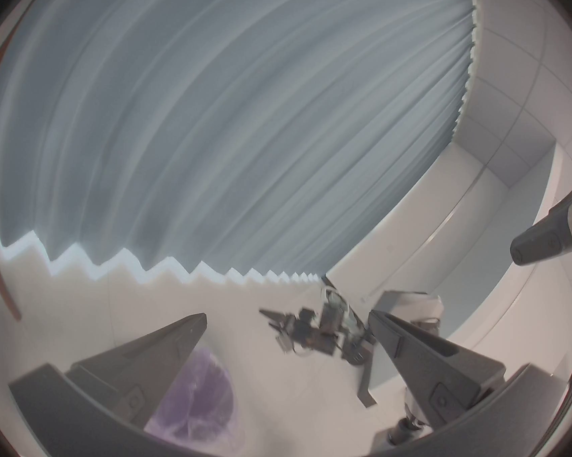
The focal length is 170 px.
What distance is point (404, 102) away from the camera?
68.6 centimetres

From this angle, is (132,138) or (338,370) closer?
(132,138)

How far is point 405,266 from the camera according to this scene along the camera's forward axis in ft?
5.949

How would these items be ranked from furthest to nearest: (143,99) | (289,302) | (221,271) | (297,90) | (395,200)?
(395,200), (289,302), (221,271), (297,90), (143,99)

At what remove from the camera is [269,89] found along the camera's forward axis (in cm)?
41.3

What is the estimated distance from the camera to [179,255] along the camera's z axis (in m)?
0.721

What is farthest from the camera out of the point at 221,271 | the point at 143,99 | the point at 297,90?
the point at 221,271

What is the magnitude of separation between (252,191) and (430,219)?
7.113 ft

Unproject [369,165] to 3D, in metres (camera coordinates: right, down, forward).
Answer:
(0.489, -0.371, 0.937)

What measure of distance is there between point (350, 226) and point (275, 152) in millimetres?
1140

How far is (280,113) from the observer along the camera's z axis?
0.508 meters

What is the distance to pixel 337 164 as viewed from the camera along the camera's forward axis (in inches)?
31.28

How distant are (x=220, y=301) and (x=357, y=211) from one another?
1154 mm

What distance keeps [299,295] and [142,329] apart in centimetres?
124.3

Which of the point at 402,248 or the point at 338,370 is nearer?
the point at 338,370

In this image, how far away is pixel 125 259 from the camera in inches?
21.55

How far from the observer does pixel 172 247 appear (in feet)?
2.158

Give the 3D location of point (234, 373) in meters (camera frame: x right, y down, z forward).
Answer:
(-0.205, 0.580, 0.557)

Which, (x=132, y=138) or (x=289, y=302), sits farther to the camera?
(x=289, y=302)

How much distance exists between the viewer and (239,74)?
13.95 inches

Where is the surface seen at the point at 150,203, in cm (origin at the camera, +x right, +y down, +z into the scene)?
(-44.6, -8.2, 48.2)

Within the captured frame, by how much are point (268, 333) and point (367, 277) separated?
157.6 centimetres

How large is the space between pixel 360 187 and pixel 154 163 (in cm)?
108.9
